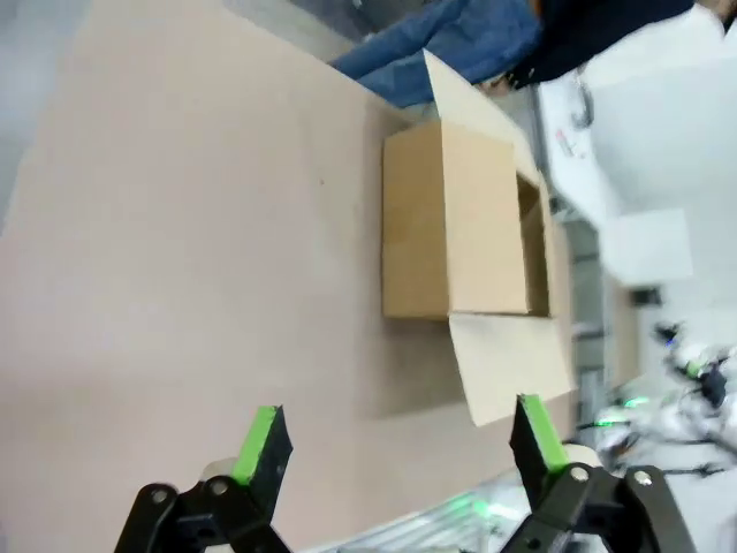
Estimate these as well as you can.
Operator: How far is the box from me, looking through this camera in meters? Leave out the unit. Answer "missing" if you can't see it.
Robot: 0.475
Operator: Can you tell me which is farther away, point (261, 241) or point (379, 272)?
Robot: point (379, 272)
